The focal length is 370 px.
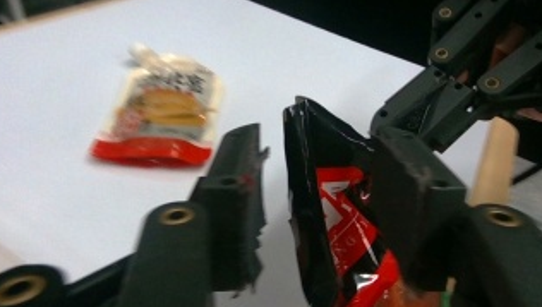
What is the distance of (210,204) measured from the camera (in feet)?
0.251

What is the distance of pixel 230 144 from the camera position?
0.096 m

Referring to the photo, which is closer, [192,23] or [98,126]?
[98,126]

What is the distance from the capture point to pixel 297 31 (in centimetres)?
53.1

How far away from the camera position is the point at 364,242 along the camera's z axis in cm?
12.0

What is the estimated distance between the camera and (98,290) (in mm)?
65

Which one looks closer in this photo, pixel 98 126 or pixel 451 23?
pixel 451 23

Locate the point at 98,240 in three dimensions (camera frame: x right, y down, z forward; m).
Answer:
(-0.111, 0.056, 0.244)

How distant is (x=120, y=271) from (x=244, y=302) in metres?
0.172

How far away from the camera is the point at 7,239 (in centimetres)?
23.6

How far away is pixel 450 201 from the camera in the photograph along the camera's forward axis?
2.91 inches

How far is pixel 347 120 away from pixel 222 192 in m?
0.322

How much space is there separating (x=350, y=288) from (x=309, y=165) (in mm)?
39

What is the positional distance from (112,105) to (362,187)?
0.946ft

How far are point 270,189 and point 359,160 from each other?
0.561 ft

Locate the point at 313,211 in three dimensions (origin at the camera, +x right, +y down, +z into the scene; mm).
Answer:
(13, 17, 111)

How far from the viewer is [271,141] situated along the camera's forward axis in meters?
0.342

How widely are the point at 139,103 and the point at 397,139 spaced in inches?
11.00

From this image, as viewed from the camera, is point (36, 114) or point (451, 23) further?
point (36, 114)

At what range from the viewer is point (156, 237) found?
65mm

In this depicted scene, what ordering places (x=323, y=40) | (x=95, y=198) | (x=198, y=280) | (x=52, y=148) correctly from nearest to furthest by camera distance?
(x=198, y=280)
(x=95, y=198)
(x=52, y=148)
(x=323, y=40)

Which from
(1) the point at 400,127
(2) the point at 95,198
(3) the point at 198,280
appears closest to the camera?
(3) the point at 198,280

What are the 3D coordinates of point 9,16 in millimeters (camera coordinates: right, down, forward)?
(-1103, -580, 1582)
